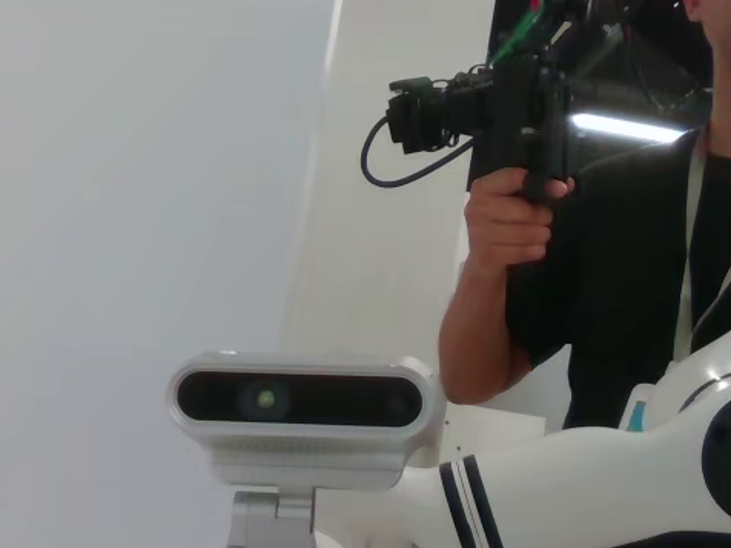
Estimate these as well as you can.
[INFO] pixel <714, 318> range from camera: 79.0 cm.
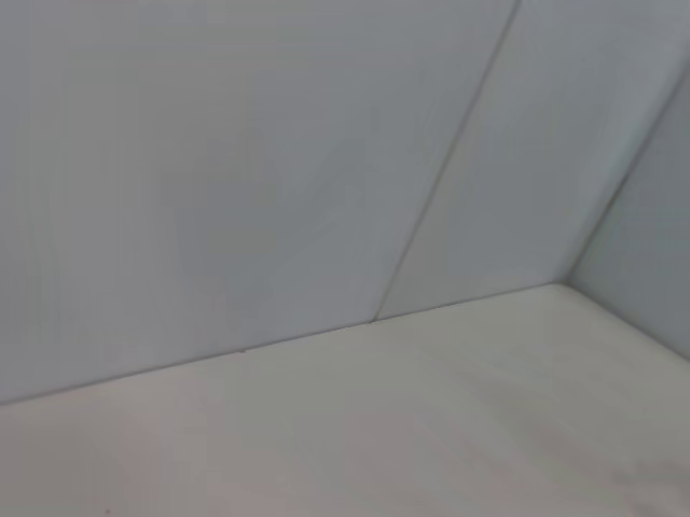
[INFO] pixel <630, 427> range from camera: 53.5 cm.
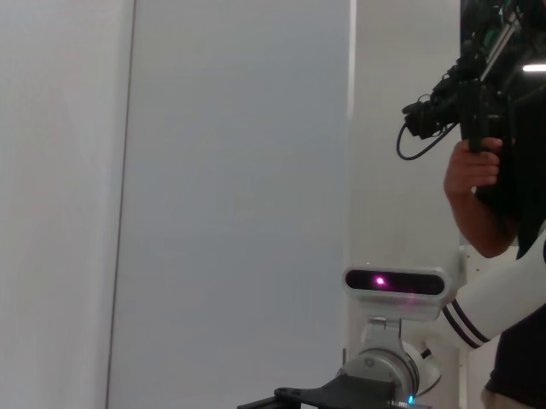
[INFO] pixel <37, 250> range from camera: 67.0 cm.
